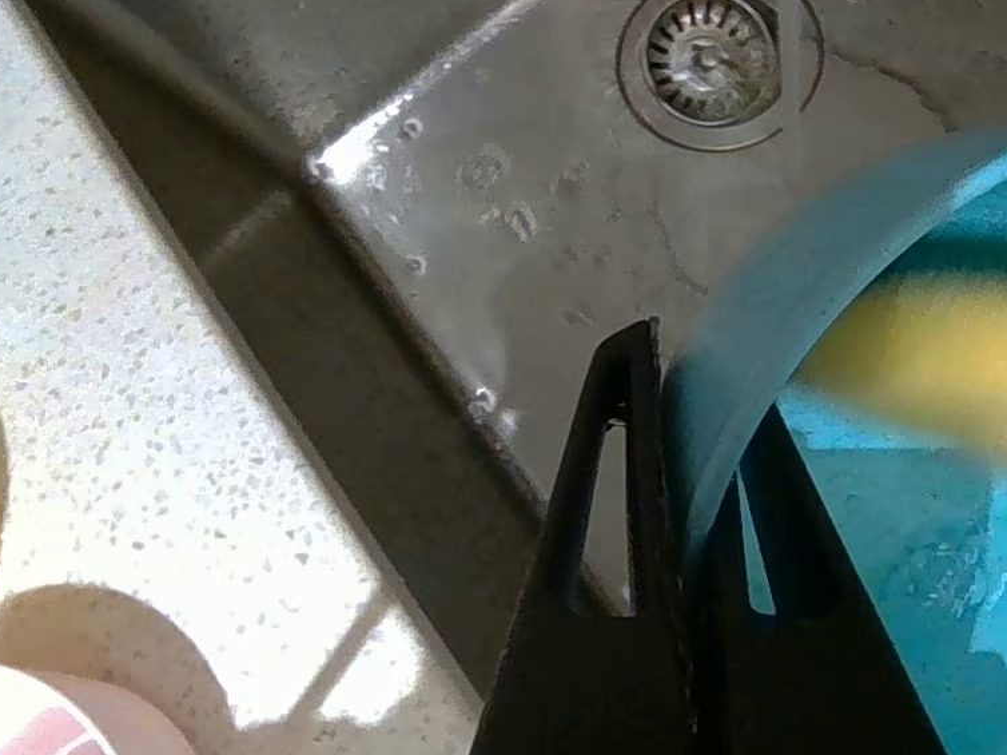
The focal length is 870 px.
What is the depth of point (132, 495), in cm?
25.7
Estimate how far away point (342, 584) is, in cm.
24.4
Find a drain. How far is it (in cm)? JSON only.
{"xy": [695, 52], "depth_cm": 46.6}
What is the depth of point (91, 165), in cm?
28.1
